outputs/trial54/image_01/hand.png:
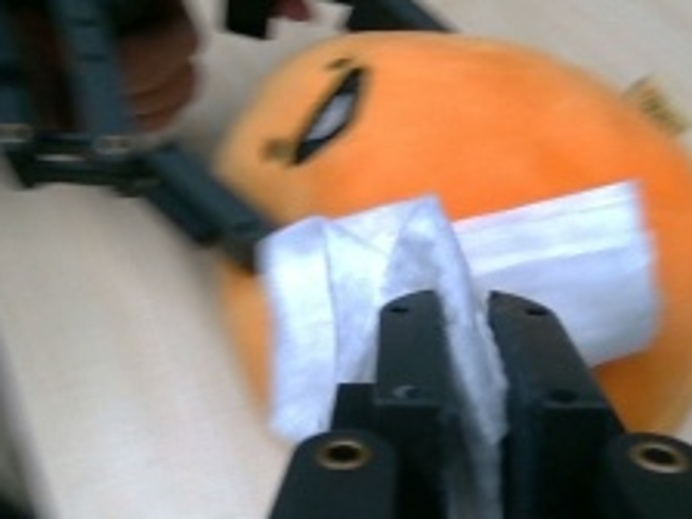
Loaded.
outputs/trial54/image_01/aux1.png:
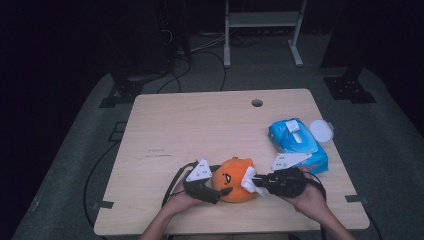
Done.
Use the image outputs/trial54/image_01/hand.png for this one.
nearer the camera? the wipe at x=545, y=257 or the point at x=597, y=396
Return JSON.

{"estimate": "point at x=597, y=396"}

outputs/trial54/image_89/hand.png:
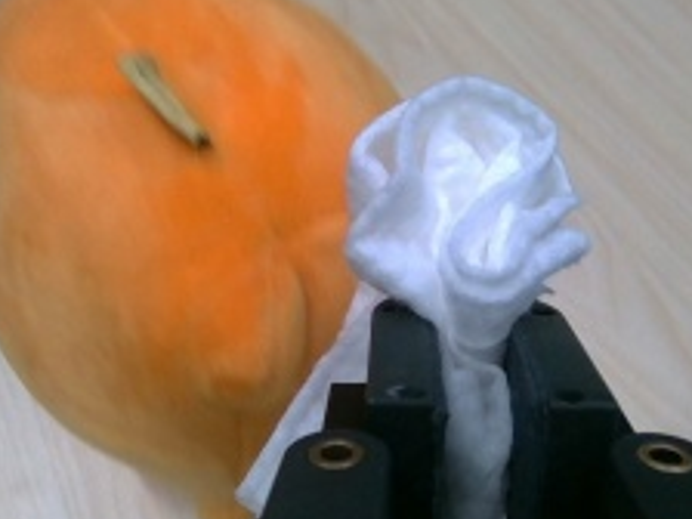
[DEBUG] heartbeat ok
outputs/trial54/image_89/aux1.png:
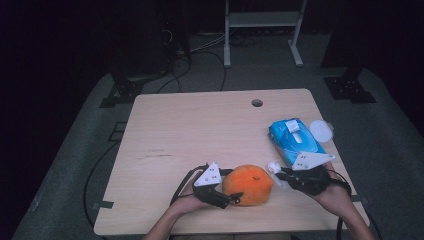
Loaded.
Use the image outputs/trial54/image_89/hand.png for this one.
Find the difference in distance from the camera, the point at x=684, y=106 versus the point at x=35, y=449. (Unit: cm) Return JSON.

{"estimate_cm": 10}

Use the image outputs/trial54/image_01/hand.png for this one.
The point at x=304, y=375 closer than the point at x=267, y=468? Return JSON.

{"estimate": true}

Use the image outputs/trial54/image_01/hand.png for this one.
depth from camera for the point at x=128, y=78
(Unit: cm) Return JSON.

{"estimate_cm": 22}

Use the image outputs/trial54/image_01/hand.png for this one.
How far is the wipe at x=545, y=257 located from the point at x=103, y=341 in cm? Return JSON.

{"estimate_cm": 18}

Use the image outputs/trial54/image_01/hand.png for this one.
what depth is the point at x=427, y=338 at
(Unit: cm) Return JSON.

{"estimate_cm": 9}

